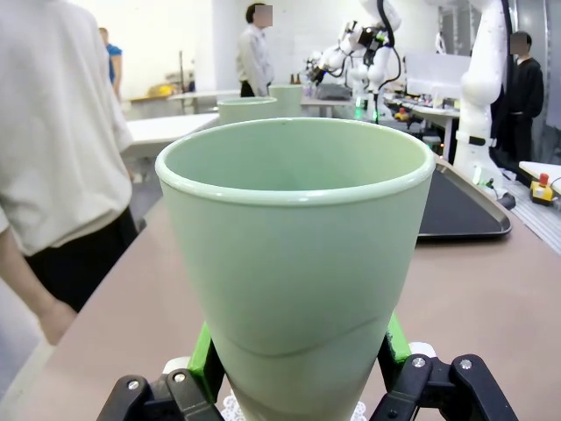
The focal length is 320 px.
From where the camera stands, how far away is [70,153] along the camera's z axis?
17.96 inches

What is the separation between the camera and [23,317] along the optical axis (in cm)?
131.8

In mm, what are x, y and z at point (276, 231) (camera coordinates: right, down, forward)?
(-1, 3, 61)

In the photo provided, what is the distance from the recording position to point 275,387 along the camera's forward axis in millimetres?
93

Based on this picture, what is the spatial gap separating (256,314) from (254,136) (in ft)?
0.232

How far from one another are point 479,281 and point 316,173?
29.2 cm

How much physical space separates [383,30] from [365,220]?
3.513ft

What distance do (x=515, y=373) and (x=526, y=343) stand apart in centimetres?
4.2

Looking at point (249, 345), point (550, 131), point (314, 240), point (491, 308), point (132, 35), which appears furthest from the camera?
point (132, 35)

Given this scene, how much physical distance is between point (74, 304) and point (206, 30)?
372.7cm

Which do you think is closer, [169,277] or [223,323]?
[223,323]

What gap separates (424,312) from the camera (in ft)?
0.896

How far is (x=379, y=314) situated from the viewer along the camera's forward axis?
3.28 inches

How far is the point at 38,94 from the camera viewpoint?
0.384m

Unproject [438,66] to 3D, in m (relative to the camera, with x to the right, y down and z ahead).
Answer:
(1.192, -1.121, 2.015)

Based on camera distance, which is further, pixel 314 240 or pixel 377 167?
pixel 377 167

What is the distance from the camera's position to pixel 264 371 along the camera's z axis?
0.294 ft

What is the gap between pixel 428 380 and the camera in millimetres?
84

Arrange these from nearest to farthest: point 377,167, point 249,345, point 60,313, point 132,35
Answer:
point 249,345 → point 377,167 → point 60,313 → point 132,35

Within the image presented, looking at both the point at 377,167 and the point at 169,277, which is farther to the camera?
the point at 169,277

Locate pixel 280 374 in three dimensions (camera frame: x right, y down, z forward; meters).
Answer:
(0.000, 0.048, 0.089)

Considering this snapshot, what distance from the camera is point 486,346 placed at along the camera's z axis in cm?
22.4

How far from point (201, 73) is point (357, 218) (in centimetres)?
406.0
